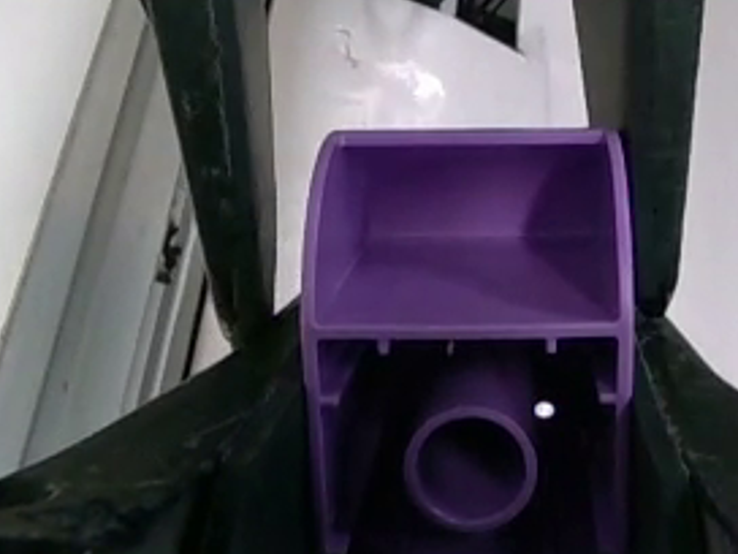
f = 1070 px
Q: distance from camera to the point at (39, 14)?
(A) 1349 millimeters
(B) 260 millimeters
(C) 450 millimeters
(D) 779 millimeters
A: (C) 450 millimeters
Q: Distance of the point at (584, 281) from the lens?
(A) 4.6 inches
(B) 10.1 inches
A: (A) 4.6 inches
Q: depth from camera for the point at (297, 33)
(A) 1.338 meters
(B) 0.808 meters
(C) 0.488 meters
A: (C) 0.488 meters
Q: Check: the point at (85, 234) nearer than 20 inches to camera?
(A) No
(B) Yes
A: (B) Yes
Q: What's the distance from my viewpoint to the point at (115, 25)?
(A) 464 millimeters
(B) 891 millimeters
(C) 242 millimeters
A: (A) 464 millimeters
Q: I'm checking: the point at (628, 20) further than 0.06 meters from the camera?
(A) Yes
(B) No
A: (A) Yes
